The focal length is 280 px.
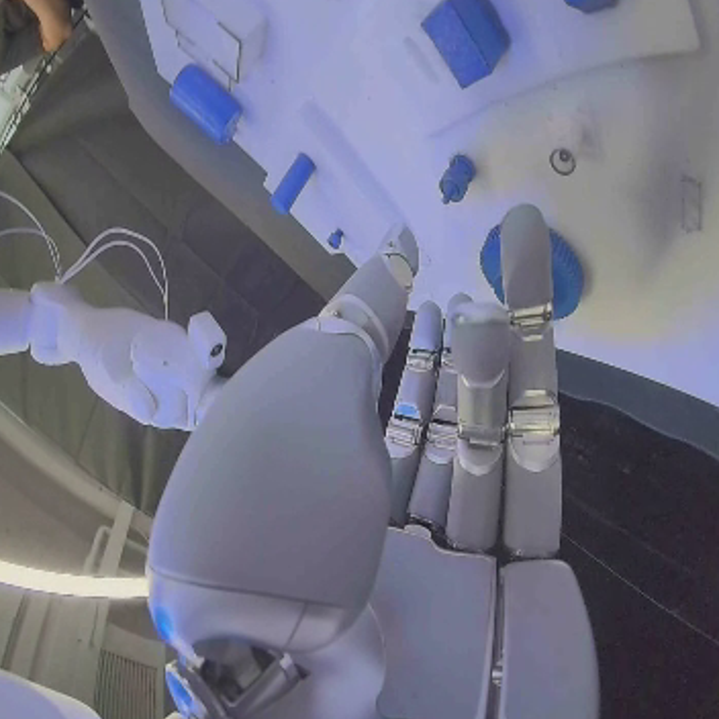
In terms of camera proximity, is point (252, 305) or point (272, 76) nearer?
point (272, 76)

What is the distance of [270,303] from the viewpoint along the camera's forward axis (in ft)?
3.577

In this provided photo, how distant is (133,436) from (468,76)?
158.8 cm

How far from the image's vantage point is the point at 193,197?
3.360 feet

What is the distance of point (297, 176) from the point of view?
19.2cm

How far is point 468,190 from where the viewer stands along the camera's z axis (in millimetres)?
130

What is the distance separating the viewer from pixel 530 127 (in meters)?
0.082

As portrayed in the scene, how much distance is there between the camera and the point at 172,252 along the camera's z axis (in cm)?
102.7

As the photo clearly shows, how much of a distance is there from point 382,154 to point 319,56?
59 millimetres

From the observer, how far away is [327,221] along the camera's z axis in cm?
26.8

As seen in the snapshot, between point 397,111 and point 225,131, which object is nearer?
point 397,111

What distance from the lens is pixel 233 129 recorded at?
0.728 feet

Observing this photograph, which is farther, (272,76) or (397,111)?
(272,76)

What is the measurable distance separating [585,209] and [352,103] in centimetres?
12.6

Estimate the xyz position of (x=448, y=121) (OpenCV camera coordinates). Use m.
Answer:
(0.040, -0.086, 0.105)

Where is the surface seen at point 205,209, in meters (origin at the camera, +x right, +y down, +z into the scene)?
(-0.686, -0.542, 1.060)

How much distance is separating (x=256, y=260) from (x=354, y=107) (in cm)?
110.7

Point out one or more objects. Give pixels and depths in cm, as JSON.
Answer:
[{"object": "blue disc", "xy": [556, 270], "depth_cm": 11.2}]
